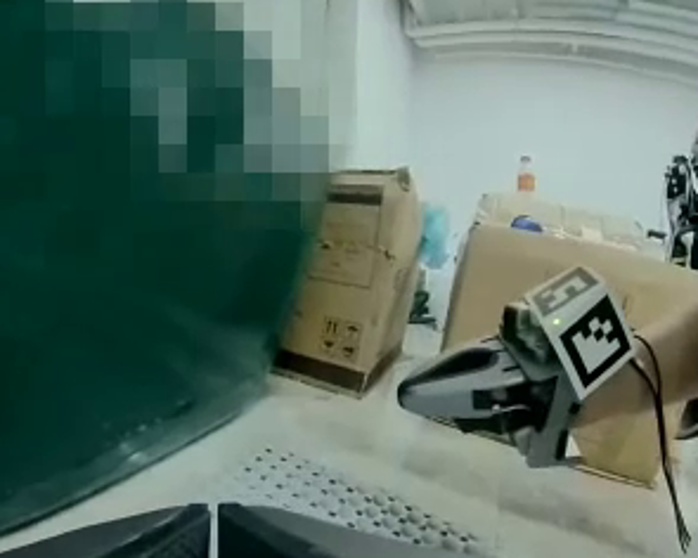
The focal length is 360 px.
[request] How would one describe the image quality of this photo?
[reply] The image is somewhat soft and blurry, with a pixelated area in the upper left.
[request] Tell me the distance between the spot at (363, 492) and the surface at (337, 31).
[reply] ~102.9 inches
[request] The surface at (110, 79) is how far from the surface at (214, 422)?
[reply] ~21.3 inches
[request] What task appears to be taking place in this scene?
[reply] A person appears to be operating a hand-held gripper, though the exact task is unclear.
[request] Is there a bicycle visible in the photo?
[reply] No, there is no bicycle visible in the photo.
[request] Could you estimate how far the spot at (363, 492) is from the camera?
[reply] ~19.9 inches
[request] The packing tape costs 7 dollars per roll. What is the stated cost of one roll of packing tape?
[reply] 7 dollars
